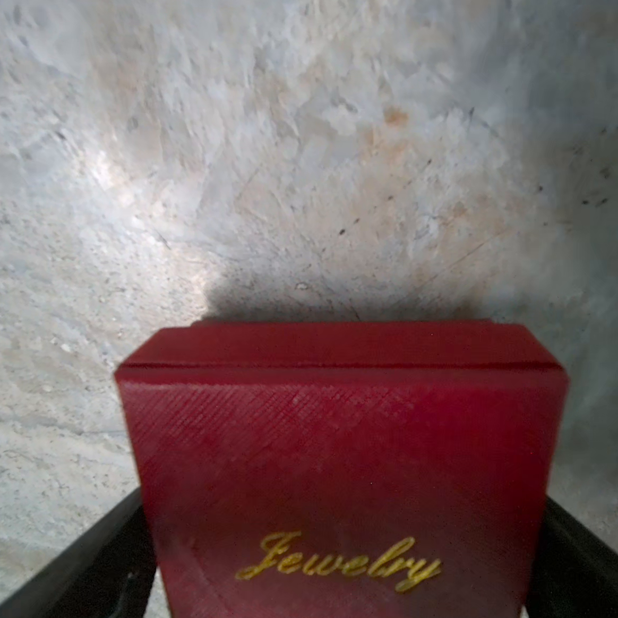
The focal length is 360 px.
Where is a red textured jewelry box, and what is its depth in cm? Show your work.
Pixel: (338, 439)
Edge pixels: (138, 473), (548, 473)
Span in pixels = 548 - 138 = 410 px
True span ≈ 8.4 cm
Depth = focal length × true span / span in pixels = 360 × 8.4 / 410 = 7.4 cm
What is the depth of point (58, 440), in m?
0.114
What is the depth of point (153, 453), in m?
0.073
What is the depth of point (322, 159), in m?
0.086
